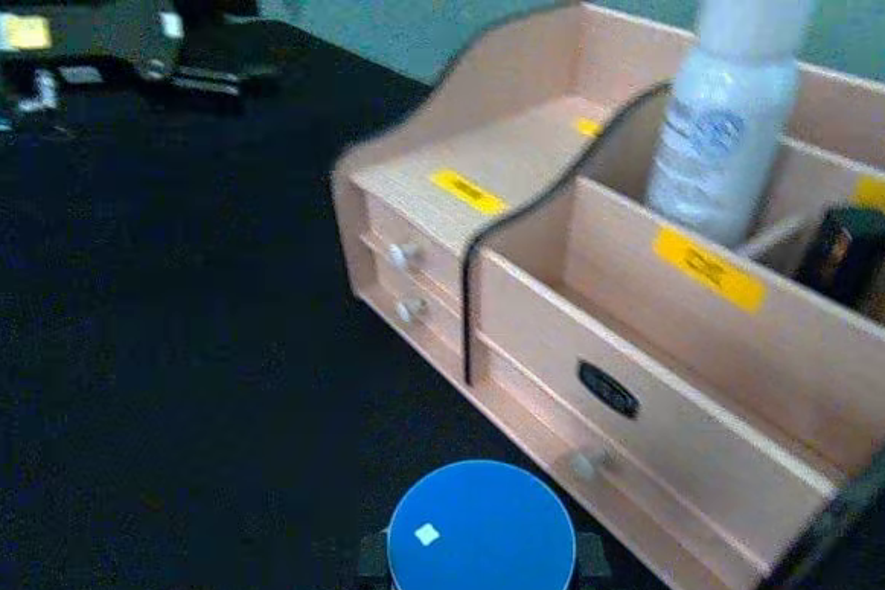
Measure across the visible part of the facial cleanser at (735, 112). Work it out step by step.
True span ≈ 4.3 cm
Edge pixels: (671, 91), (783, 128)
Span in the image = √((783 − 671)² + (128 − 91)²) = 118 px
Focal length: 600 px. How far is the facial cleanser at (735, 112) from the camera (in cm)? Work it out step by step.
Depth = focal length × true span ÷ span in the image = 600 × 4.3 ÷ 118 = 21.9 cm
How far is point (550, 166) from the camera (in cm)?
32.8
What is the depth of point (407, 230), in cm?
30.9
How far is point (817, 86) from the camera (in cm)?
27.7
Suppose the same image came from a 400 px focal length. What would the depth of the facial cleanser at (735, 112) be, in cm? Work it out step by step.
Depth = focal length × true span ÷ span in the image = 400 × 4.3 ÷ 118 = 14.6 cm
